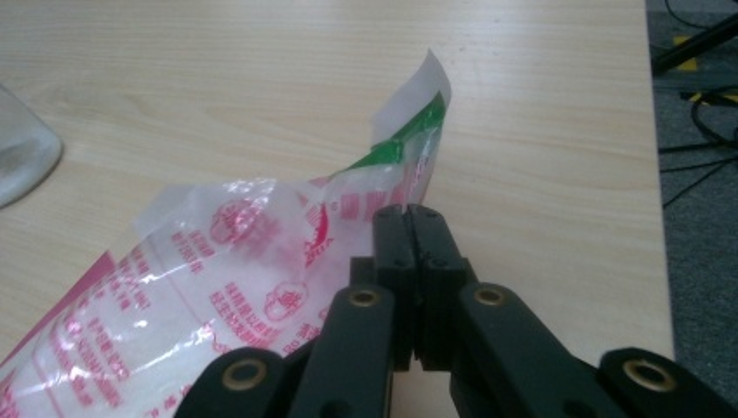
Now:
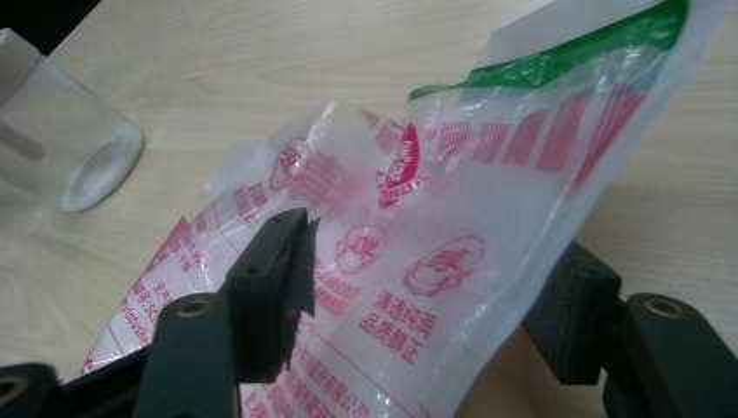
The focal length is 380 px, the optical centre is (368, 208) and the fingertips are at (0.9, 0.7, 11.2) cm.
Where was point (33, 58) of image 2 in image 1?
out of view
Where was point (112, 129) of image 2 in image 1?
[24, 131]
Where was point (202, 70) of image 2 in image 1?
[140, 89]
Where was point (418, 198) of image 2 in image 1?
[328, 257]
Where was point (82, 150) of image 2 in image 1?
out of view
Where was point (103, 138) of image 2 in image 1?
[11, 138]
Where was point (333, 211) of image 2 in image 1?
[267, 268]
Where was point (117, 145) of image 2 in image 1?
[29, 149]
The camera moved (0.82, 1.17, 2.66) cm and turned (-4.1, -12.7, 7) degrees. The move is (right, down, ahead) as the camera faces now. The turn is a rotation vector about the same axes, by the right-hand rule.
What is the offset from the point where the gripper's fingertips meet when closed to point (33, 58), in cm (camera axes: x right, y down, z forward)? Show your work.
Match in image 1: out of view, so can't triangulate
Depth by eye ≈ 22.3 cm
Right of the camera ≈ -19.8 cm
Down from the camera ≈ -8.9 cm
Offset = (right, down, depth) - fingertips = (-19.8, -8.9, 22.3) - (0.9, 0.7, 11.2) = (-20.7, -9.6, 11.1) cm
Is that point where the fingertips would close? no
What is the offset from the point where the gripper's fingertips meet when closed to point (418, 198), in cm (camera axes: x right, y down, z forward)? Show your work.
Match in image 1: (328, 257)
Lens distortion: small
With the camera's turn undone = (328, 257) rotated by (4.1, 12.7, -7) degrees = (417, 229)
Disparity in y = 229 - 198 = 31 px
Pixels from centre = 229 - 208 = 21 px
Depth = (focal length * move down - pixels from centre * move ahead) / disparity = (380 * 1.17 - 21 * 2.66) / 31 = (444.6 - 55.86) / 31 = 388.74 / 31 = 12.5 cm
Right of the camera = (x - centre x) * depth / focal length = (418 - 368) * 12.5 / 380 = 1.6 cm
Down from the camera = (y - centre y) * depth / focal length = (198 - 208) * 12.5 / 380 = -0.3 cm
Offset = (right, down, depth) - fingertips = (1.6, -0.3, 12.5) - (0.9, 0.7, 11.2) = (0.7, -1.0, 1.3) cm
Is that point where the fingertips would close? no
